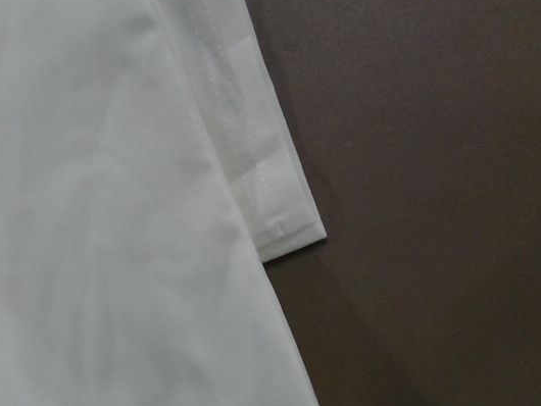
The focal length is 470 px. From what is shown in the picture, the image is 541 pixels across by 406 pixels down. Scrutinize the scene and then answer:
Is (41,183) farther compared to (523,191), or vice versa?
(41,183)

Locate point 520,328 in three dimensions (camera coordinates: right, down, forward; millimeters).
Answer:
(79, 40, 150)

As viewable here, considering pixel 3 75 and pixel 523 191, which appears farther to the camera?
pixel 3 75

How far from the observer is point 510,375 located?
150 millimetres

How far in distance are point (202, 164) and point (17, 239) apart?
78mm

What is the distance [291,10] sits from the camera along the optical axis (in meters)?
0.161

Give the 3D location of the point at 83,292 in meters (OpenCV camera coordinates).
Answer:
(-0.069, 0.033, 0.171)

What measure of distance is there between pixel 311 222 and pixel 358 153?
2.8cm

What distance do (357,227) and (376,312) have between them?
29 millimetres

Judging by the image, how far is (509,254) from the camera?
15.0 cm

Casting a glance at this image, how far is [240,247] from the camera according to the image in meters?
0.162

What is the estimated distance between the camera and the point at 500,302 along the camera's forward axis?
0.151m

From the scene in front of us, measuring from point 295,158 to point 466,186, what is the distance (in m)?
0.056

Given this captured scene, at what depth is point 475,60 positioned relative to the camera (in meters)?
0.151

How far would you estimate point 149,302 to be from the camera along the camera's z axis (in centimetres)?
16.7

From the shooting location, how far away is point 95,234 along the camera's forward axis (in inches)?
6.68

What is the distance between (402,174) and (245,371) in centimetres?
8.5

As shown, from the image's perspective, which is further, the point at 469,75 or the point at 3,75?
the point at 3,75

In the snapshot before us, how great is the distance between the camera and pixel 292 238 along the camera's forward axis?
0.160 metres

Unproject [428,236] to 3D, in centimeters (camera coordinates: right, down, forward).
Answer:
(5.1, 1.1, 15.4)

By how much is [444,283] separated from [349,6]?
9.6 centimetres
